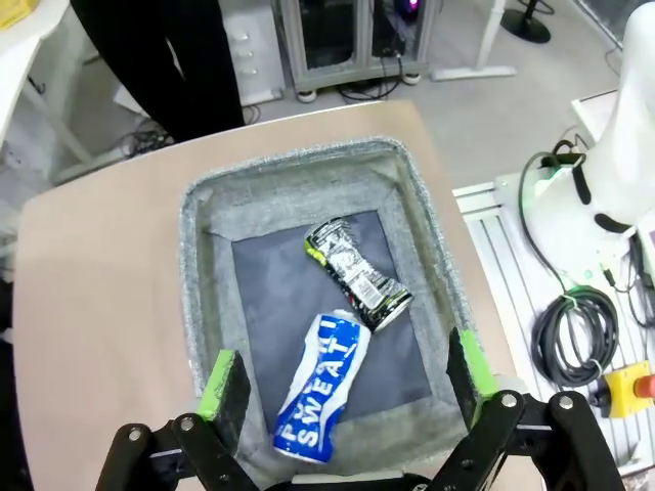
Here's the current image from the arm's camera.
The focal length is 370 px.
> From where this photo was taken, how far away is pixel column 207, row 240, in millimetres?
362 millimetres
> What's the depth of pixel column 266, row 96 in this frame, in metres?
1.551 metres
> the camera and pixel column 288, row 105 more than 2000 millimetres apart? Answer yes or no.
no
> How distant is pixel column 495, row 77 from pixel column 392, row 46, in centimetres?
56.4 centimetres
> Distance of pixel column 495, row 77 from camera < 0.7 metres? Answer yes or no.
no
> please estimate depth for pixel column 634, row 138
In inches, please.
10.8 inches
